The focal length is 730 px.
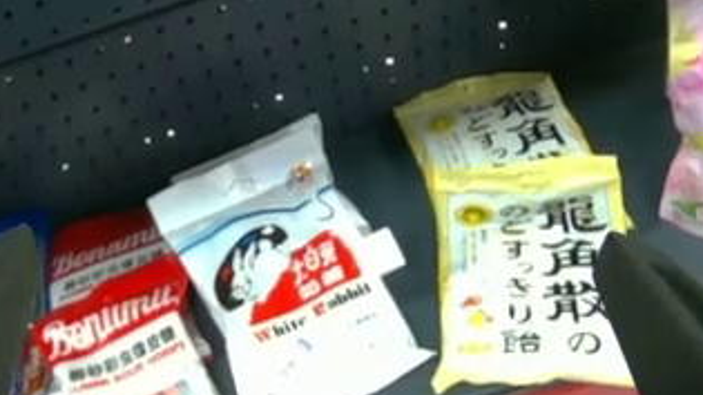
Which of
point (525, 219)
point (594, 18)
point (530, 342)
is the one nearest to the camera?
point (530, 342)

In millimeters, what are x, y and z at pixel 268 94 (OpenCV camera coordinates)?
(-69, -82, 613)

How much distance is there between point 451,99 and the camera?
0.641m

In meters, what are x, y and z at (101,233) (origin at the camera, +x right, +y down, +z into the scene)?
(-0.213, 0.031, 0.607)

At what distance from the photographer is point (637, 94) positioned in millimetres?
637

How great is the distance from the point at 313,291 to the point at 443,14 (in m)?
0.249

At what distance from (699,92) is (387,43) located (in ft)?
0.769

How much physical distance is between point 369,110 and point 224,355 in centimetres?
25.1

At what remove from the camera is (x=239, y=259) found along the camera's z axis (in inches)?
20.56

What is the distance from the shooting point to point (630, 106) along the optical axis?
0.630m

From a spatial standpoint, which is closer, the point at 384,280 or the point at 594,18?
the point at 384,280

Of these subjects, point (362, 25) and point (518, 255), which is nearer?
point (518, 255)

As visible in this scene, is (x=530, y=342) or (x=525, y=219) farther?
(x=525, y=219)

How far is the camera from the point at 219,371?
0.515m

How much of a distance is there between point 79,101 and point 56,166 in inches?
2.59

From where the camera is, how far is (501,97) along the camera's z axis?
634mm

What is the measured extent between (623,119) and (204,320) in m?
0.366

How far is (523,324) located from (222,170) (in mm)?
244

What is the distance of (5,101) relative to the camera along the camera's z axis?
553 mm

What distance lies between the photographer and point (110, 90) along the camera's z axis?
1.875 ft

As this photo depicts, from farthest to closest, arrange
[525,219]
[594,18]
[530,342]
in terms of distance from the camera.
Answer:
[594,18], [525,219], [530,342]

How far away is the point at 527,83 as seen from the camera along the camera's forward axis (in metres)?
0.643

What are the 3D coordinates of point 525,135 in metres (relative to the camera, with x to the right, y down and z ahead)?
(0.132, -0.045, 0.598)
